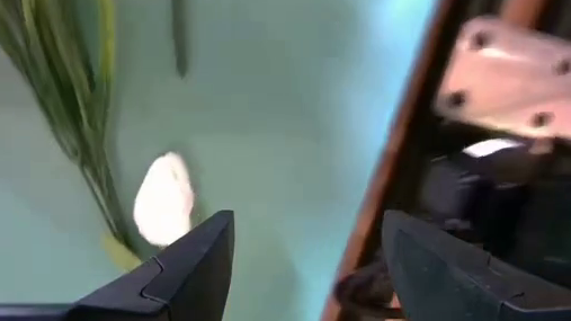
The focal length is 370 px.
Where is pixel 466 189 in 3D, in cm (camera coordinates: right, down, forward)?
(8.4, 1.4, 16.9)

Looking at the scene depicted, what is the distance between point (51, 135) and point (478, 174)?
223mm

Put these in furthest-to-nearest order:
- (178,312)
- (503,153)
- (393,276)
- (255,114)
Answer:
(255,114), (503,153), (393,276), (178,312)

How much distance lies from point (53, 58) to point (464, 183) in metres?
0.210

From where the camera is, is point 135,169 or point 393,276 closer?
point 393,276

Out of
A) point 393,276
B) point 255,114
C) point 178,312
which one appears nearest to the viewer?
point 178,312

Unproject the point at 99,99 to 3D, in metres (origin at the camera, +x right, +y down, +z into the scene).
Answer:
(-0.099, -0.033, 0.195)

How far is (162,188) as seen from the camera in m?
0.203

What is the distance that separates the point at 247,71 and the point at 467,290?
16.1cm

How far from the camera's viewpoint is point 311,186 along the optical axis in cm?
21.7

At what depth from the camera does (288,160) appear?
8.37 inches

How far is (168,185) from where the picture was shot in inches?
7.98

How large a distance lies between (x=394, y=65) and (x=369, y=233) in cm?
10.2

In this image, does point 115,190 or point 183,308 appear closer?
point 183,308

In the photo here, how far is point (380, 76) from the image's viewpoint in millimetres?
201

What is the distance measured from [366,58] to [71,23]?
151 millimetres

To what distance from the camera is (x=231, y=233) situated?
0.327ft

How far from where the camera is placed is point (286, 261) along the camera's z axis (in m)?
0.232

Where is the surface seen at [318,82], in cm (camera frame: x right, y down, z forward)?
(1.8, -4.2, 20.1)

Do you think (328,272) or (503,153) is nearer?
(503,153)

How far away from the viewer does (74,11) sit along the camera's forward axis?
0.180 m

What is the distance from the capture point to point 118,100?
20.0 cm

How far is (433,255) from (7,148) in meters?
0.227
